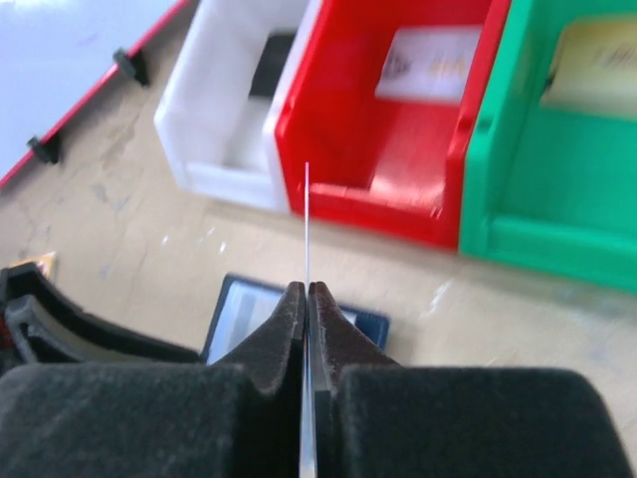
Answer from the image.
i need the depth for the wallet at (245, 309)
Its depth is about 33.5 centimetres.
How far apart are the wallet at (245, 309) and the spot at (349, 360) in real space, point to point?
Around 26.4 centimetres.
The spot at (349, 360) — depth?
It's 8.1 centimetres away.
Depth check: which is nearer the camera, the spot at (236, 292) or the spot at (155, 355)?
That's the spot at (155, 355).
